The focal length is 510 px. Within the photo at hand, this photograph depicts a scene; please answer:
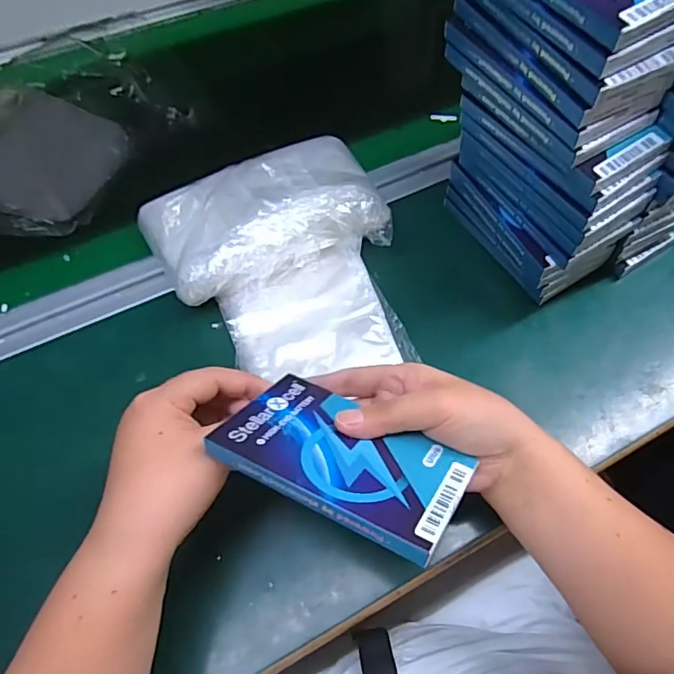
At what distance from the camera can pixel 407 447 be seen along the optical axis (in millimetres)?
288

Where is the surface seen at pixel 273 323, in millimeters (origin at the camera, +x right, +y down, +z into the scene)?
(-45, -6, 416)

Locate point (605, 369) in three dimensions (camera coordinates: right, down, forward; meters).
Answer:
(0.220, 0.028, 0.388)

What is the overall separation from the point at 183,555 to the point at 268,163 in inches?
12.45

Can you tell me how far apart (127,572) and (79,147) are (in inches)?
15.32

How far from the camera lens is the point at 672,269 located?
0.421 meters

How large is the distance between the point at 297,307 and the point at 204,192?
119 millimetres

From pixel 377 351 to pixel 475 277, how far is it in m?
0.127

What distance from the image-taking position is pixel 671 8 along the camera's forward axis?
0.278m

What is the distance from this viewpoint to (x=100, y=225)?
1.619 feet

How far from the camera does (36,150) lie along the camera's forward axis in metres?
0.497

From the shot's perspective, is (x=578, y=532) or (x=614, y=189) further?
(x=614, y=189)

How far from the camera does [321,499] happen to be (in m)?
0.252

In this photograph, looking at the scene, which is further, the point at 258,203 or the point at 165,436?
the point at 258,203

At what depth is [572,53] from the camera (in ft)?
0.976

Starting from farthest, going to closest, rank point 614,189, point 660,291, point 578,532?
point 660,291 → point 614,189 → point 578,532

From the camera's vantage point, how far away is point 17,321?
0.460 m

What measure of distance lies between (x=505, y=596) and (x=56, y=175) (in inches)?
21.64

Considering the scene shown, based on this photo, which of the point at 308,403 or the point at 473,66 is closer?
the point at 308,403

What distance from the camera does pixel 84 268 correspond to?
487mm

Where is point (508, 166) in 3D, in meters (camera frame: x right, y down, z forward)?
(0.131, -0.123, 0.385)

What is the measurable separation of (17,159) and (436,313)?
37.0cm

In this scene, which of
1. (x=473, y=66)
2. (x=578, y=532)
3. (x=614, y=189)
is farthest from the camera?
(x=473, y=66)
